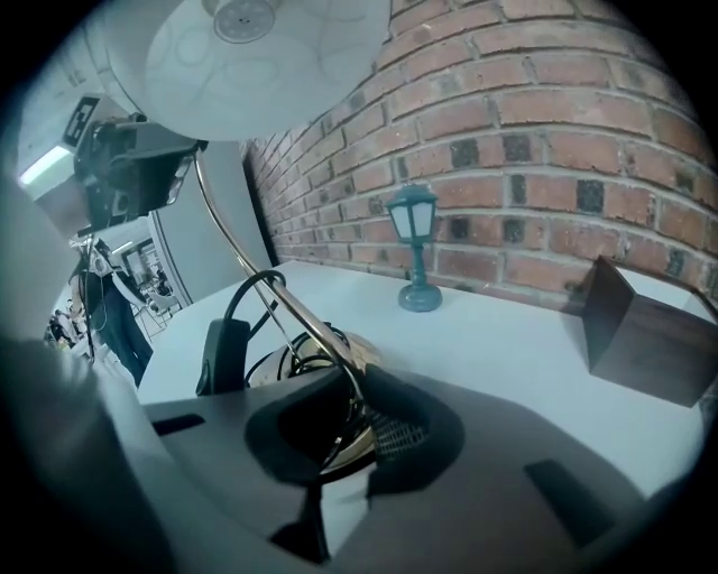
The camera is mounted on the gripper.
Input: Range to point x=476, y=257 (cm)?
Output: 24.8
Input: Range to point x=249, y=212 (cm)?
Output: 79.0
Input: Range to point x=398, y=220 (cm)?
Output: 22.5
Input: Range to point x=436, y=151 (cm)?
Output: 21.5
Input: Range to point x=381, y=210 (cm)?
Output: 34.5
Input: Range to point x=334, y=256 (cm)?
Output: 55.0
